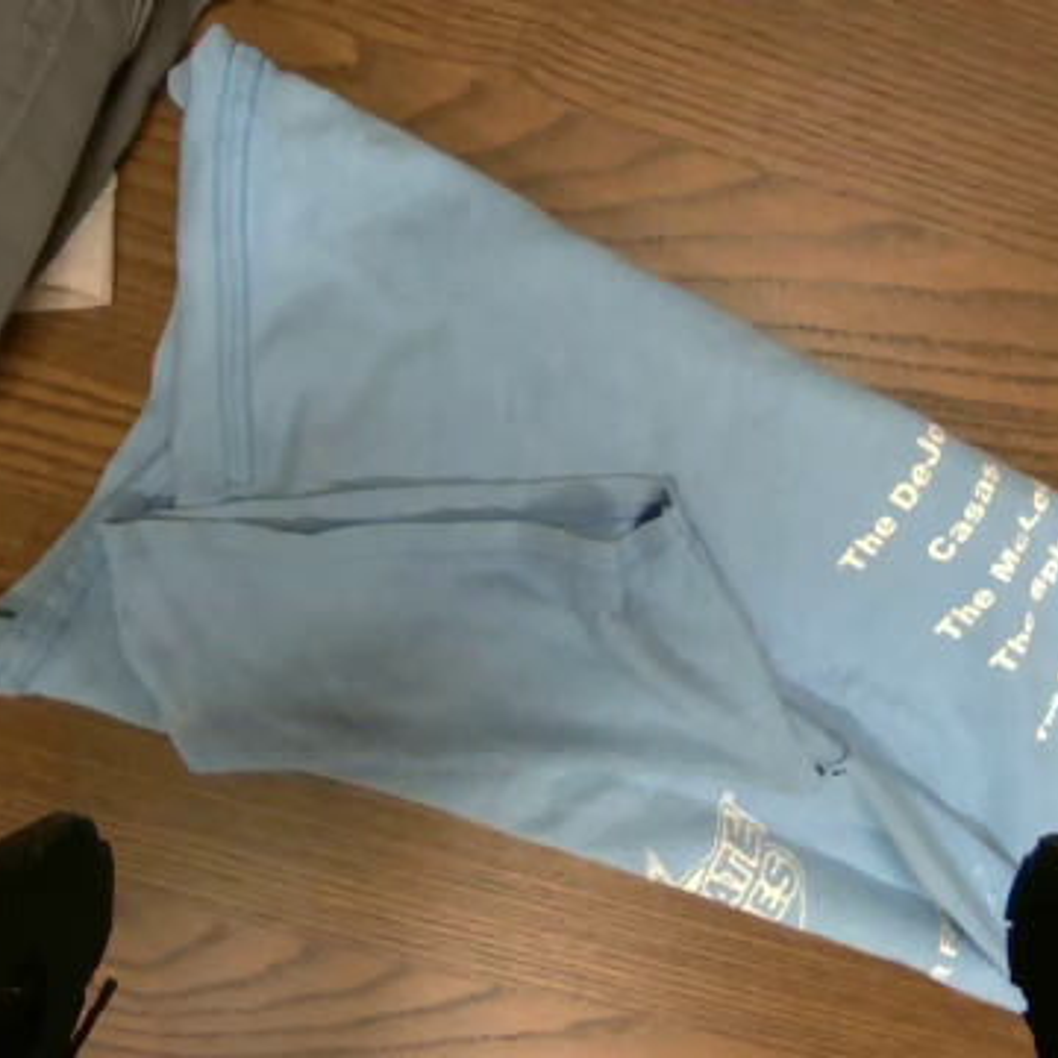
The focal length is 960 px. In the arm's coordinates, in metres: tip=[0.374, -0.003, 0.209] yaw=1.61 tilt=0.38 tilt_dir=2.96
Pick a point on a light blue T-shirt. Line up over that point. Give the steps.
Light blue T-shirt: at (515, 559)
Going straight down, the gripper lands at: (507, 582)
Gap right in the picture ~ 0.002 m
Gap up in the picture ~ 0.008 m
Picture right, in the arm's axes = (cos(yaw), sin(yaw)) = (cos(1.61), sin(1.61)) = (-0.039, 0.999)
Picture up, in the arm's axes = (-sin(yaw), cos(yaw)) = (-0.999, -0.039)
Move = gap right * picture right + gap up * picture up = 0.002 * (-0.039, 0.999) + 0.008 * (-0.999, -0.039) = (-0.008, 0.002) m
Target = tip + move = (0.374, -0.003) + (-0.008, 0.002) = (0.366, -0.001) m
Distance to move = sqrt((-0.008)**2 + 0.002**2) = 0.008 m
Lined up before moving (within 0.02 m)? 0.008 < 0.02, so yes
